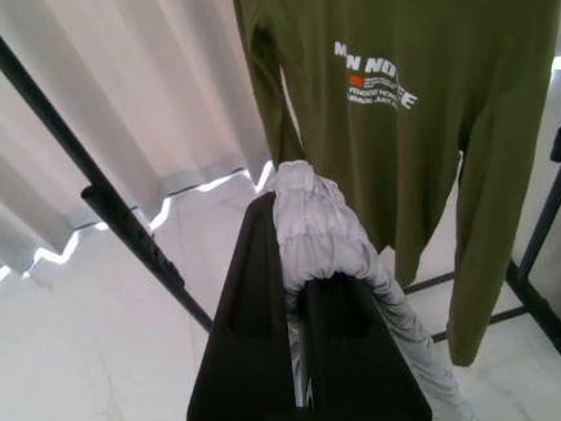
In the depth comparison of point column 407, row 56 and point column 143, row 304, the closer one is point column 407, row 56.
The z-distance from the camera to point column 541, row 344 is 1.0 m.
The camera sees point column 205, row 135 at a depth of 1.4 m.
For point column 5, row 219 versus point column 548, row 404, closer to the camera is point column 548, row 404.
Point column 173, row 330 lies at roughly 1.2 m from the camera.
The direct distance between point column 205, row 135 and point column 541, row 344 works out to 1.1 m.
